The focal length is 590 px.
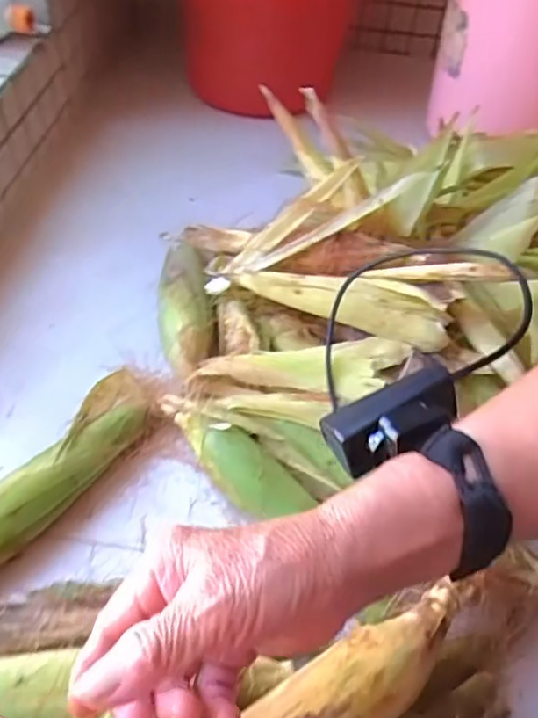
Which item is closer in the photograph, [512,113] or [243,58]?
[512,113]

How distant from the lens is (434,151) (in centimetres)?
69.4

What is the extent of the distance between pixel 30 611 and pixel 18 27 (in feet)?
2.330

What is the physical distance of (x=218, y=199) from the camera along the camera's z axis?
1068 millimetres

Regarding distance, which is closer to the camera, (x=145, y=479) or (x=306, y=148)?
(x=145, y=479)

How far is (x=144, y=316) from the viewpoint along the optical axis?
67.3 centimetres

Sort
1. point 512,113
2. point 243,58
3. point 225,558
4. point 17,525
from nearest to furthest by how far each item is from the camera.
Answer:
point 225,558 < point 17,525 < point 512,113 < point 243,58

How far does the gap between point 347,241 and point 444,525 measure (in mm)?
389

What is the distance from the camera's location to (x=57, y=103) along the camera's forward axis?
864mm

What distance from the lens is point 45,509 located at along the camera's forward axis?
0.466 m

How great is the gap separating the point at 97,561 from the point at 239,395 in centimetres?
18.5

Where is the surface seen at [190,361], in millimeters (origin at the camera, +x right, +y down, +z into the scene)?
(-76, 3, 568)

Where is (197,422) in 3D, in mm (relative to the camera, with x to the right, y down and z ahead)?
(-64, 56, 523)

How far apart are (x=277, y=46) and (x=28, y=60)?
60.0 cm

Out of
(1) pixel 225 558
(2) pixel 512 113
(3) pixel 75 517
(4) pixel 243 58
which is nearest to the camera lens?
(1) pixel 225 558

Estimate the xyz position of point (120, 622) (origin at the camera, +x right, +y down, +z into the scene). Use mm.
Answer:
(-64, 113, 254)

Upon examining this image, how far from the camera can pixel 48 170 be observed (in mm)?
824

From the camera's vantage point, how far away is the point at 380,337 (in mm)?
562

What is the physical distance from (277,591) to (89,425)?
0.324 m

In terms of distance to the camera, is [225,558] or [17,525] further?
[17,525]

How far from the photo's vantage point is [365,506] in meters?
0.254

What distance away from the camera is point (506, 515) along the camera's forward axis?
0.257 m

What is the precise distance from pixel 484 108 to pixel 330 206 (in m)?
0.501
